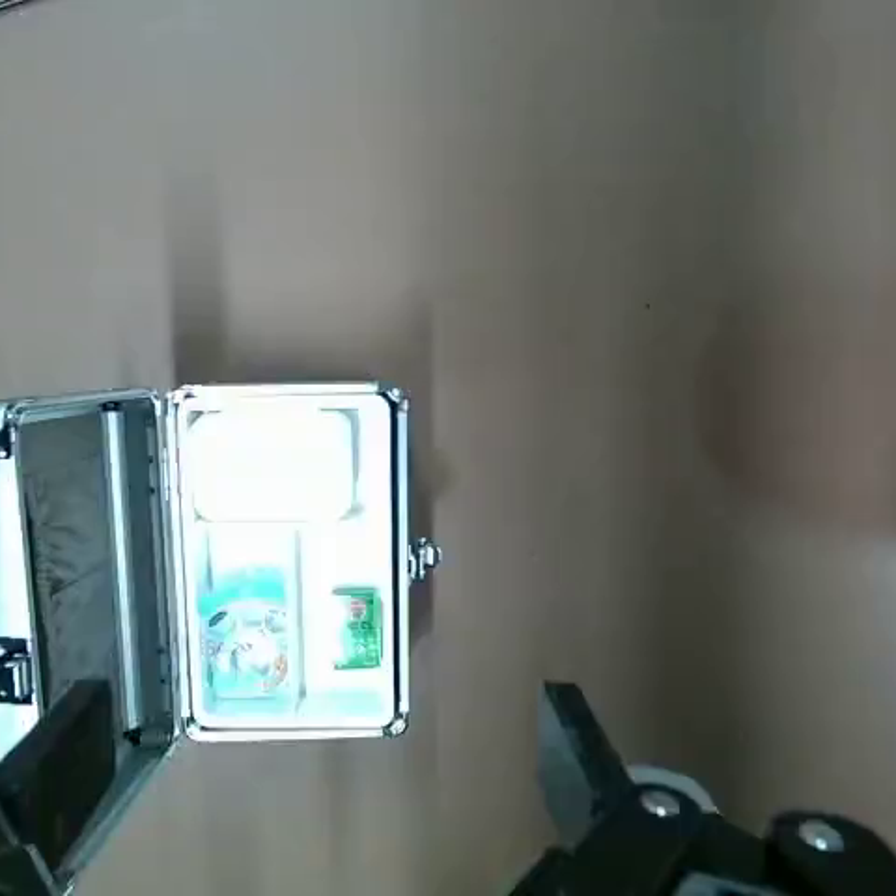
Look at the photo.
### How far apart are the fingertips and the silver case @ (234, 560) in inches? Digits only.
15.2

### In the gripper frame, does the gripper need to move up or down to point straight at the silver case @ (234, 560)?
down

